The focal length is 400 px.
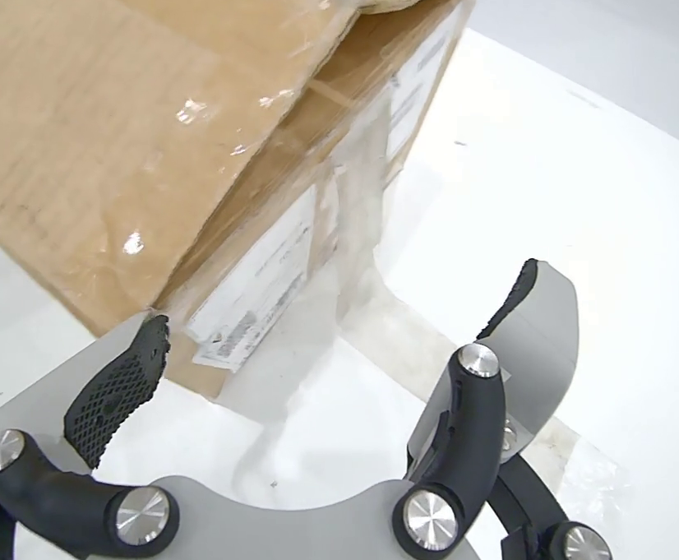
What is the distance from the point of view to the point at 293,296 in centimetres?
27.2

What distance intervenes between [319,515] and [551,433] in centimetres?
25.7

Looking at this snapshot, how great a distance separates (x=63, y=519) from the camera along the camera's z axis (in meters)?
0.059

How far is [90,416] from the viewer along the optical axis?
0.272 ft

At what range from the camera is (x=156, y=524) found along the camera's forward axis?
5.6 centimetres

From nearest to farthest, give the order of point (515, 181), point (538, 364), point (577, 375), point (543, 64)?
point (538, 364), point (577, 375), point (515, 181), point (543, 64)

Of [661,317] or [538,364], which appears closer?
[538,364]

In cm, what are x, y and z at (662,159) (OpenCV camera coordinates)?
(30.0, -11.0, 36.8)

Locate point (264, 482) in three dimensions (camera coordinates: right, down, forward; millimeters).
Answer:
(-47, 121, 240)

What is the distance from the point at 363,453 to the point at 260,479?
0.064 metres

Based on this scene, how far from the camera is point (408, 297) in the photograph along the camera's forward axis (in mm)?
292

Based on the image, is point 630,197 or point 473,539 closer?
point 473,539

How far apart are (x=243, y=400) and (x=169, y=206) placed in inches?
6.52

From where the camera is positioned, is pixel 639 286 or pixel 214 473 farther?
pixel 639 286

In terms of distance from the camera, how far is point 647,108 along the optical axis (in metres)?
1.340

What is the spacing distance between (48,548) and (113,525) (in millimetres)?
234

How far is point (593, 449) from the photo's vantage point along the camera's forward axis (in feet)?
0.882

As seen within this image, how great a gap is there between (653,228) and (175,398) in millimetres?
399

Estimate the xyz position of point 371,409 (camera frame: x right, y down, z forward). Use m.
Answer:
(0.017, 0.084, 0.262)

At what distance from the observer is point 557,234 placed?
1.071 ft

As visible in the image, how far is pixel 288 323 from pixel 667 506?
0.897ft

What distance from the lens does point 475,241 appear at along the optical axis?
0.316m

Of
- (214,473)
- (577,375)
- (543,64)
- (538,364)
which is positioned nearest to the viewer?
(538,364)
